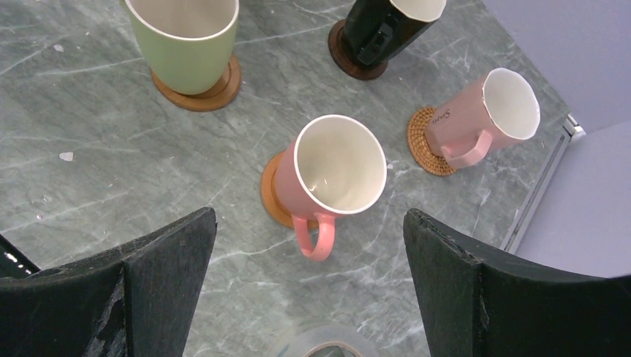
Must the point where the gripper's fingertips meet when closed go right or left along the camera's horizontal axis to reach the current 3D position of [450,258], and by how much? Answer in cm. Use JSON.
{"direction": "right", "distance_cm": 4.4}

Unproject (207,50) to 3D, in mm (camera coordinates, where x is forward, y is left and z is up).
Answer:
(248, 88, 98)

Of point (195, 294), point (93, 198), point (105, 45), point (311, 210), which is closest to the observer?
point (195, 294)

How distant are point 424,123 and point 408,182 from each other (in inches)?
3.53

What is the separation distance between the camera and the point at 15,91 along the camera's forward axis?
0.279 meters

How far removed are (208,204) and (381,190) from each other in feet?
0.552

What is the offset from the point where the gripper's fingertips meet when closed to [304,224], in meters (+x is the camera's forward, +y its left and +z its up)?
(0.161, 0.010, -0.027)

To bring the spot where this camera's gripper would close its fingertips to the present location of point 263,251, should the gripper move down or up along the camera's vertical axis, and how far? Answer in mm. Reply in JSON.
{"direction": "down", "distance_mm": 57}

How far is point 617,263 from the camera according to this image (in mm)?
370

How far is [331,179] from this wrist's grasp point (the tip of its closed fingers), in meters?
0.194

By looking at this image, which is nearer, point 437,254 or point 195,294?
point 437,254

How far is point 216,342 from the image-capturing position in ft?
0.952

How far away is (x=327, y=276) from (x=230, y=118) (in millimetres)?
197

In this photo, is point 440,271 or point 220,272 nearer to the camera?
point 440,271

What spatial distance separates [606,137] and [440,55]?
33.9 cm

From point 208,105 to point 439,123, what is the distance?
265 mm

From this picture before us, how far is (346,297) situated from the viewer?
34.6 cm

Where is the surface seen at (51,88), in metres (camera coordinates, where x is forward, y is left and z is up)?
(0.289, 0.244, 0.081)

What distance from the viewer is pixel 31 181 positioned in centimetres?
26.7

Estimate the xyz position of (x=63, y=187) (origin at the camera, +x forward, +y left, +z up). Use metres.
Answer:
(0.275, 0.222, -0.009)

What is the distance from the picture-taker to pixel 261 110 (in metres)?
0.360

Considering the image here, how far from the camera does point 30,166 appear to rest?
27.0 centimetres

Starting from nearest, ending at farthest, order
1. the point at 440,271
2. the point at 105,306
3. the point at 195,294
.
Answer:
the point at 105,306, the point at 440,271, the point at 195,294

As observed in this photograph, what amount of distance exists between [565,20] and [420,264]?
0.600 m

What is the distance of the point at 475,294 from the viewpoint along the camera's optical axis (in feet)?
0.262

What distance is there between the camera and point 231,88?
34.5 centimetres
